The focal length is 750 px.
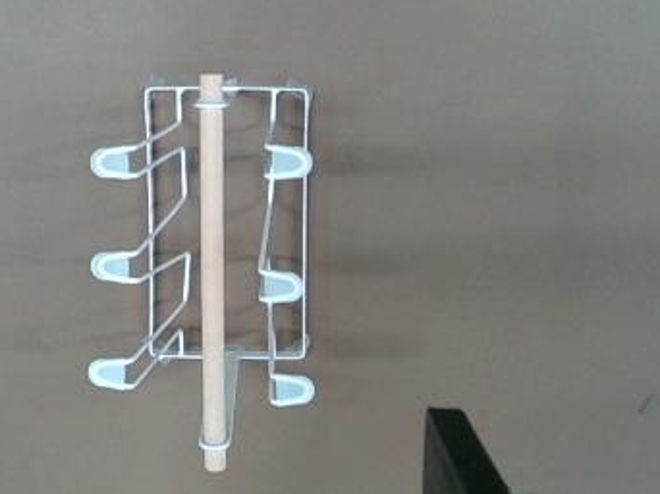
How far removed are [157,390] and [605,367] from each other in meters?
0.386

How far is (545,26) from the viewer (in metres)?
0.604

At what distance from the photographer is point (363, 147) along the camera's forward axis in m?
0.617

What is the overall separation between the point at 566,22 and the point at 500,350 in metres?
0.278

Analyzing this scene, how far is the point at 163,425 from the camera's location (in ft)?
2.181

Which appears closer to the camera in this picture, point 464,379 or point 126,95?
point 126,95

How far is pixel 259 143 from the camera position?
60.8 centimetres

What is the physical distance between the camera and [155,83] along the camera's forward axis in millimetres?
591

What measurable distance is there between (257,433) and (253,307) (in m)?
0.115

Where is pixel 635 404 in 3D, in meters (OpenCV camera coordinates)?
(0.261, 0.133, 0.690)

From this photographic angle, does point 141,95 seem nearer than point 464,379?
Yes

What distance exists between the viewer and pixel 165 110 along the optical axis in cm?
59.6

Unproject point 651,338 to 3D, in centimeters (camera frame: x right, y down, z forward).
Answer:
(27.1, 7.6, 67.6)

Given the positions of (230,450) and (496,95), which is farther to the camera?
(230,450)

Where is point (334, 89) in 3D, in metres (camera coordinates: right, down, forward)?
(0.003, -0.128, 0.604)

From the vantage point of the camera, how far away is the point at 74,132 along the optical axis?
596 millimetres

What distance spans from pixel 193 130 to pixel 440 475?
49.1 centimetres

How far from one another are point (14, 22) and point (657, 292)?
1.905 ft

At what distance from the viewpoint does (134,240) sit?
2.043ft

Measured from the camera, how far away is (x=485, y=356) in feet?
2.194

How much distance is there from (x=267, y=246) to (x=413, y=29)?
21.4 cm

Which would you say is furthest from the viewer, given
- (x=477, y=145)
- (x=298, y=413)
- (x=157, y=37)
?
(x=298, y=413)

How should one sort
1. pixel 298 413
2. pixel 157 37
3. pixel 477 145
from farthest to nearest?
pixel 298 413 > pixel 477 145 > pixel 157 37
